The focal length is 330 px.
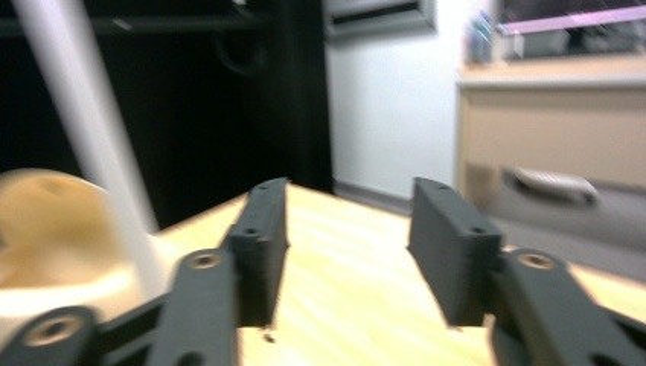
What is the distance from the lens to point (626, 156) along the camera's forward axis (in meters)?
1.098

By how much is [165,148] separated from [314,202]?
1.117 meters

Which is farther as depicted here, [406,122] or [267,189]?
[406,122]

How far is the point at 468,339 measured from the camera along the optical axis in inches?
12.65

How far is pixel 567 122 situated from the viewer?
1181 mm

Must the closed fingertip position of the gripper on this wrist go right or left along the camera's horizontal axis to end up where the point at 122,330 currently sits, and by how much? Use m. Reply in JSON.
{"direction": "left", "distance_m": 0.046}

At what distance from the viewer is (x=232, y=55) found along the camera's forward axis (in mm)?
1647

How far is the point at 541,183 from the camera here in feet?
5.568

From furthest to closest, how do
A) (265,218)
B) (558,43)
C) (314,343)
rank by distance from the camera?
(558,43), (314,343), (265,218)

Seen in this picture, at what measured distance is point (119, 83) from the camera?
51.96 inches

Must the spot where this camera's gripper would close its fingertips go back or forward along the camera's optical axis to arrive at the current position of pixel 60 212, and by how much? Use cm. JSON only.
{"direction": "forward", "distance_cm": 10.7}

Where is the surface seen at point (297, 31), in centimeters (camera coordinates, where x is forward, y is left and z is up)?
(158.9, 11.8, 72.8)

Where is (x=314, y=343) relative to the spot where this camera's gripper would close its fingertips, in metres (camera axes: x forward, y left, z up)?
(0.229, 0.017, -0.160)

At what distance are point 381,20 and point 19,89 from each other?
145.7 centimetres

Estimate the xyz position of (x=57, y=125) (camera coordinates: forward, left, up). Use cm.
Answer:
(120.2, 97.1, 20.8)

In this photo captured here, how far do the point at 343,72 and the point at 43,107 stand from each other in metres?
1.345

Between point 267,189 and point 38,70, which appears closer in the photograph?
point 267,189

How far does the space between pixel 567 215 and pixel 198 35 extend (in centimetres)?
190.7

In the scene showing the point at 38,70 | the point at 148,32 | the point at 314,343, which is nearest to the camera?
the point at 314,343

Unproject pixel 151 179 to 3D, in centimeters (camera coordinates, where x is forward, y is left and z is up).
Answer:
(149.0, 77.1, 1.5)

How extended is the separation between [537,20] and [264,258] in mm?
1834

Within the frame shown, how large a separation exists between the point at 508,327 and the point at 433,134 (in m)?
1.612

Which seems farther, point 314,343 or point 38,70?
point 38,70

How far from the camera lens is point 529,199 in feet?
5.672

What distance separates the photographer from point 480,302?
7.3 cm

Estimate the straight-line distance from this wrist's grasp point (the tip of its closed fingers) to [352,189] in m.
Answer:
1.981

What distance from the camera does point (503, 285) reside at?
2.57 inches
